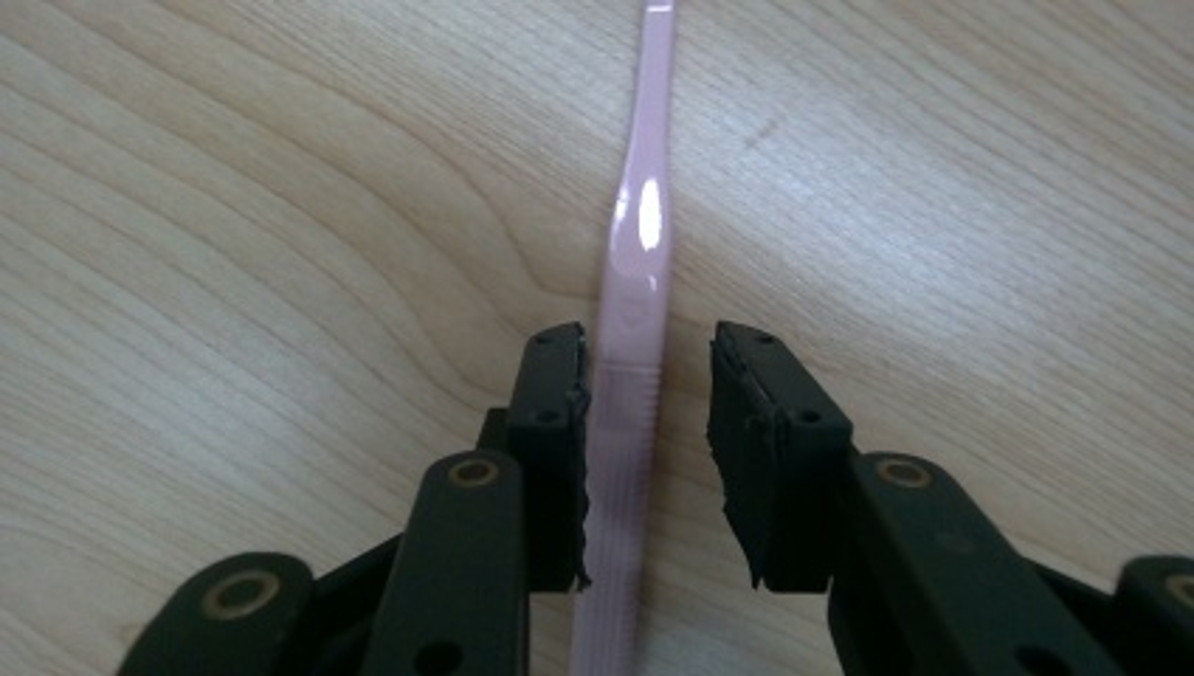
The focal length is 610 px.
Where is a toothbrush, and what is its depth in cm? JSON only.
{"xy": [629, 364], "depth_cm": 11.9}
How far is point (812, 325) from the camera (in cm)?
11.9
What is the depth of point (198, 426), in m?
0.134
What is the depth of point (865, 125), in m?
0.114
